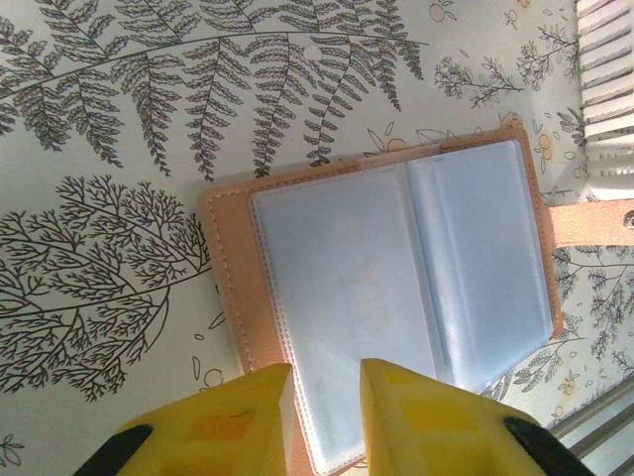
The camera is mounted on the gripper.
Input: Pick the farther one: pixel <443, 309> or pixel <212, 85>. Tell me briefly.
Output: Pixel <443, 309>.
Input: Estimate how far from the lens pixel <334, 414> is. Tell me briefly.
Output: Around 5.1 inches.
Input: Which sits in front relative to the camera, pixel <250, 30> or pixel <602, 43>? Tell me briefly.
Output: Going with pixel <250, 30>.
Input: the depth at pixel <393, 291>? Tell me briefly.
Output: Close to 5.5 inches.
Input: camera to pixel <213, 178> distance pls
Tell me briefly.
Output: Depth: 4.7 inches.
